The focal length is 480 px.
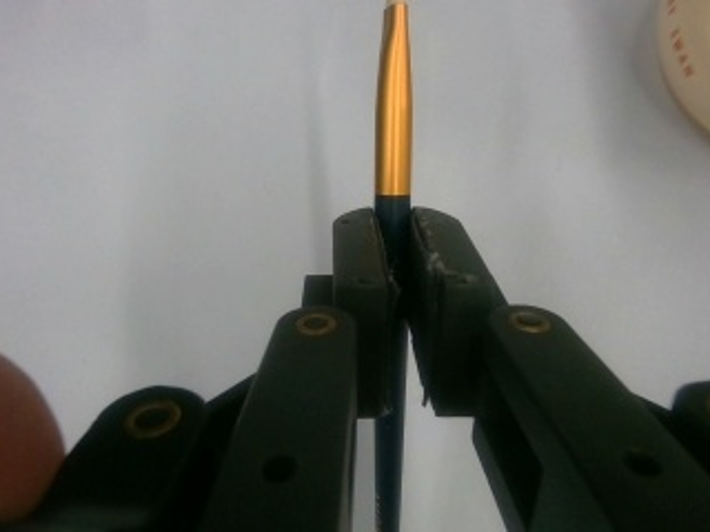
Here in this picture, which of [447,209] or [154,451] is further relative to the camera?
[447,209]

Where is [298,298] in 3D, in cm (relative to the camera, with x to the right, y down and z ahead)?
(-2.0, 1.1, 17.3)

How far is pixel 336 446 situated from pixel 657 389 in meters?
0.152

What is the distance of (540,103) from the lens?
0.185 m

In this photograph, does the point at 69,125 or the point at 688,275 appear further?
the point at 69,125

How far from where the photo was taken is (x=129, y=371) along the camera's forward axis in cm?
17.0

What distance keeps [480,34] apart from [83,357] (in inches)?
7.68

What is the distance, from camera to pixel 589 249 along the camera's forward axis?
0.172 metres

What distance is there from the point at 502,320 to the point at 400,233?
0.033 metres

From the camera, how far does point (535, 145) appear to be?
18.1 cm

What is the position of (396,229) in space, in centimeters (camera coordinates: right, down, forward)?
(0.8, -0.8, 10.0)

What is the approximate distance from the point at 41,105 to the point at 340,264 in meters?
0.179

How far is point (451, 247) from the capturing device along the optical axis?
89 mm

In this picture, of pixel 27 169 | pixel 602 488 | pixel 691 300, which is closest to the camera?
pixel 602 488

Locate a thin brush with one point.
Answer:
(393,123)

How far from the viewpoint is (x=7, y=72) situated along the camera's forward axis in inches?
7.81

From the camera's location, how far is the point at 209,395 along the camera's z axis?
6.58 inches

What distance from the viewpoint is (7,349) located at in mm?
174
